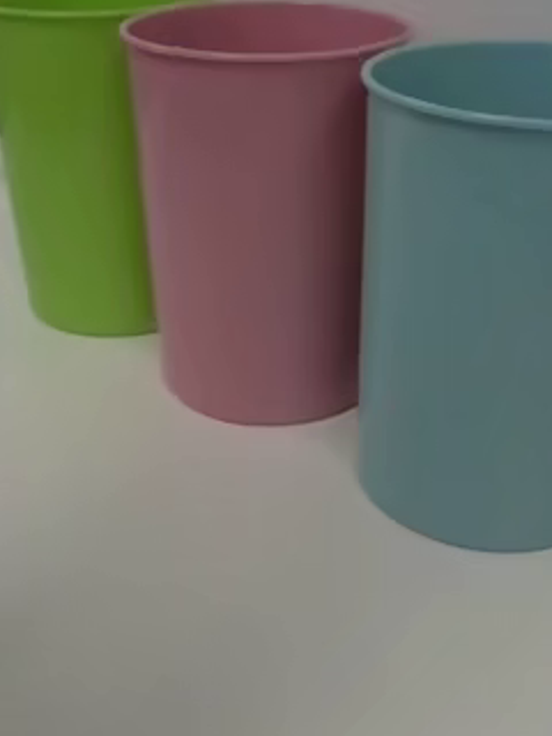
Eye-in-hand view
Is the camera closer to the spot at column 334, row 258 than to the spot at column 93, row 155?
Yes
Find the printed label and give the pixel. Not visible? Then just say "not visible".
not visible
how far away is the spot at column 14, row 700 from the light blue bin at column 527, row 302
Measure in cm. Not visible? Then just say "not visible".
28.5 centimeters
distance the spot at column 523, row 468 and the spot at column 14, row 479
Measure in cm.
28.9 centimeters
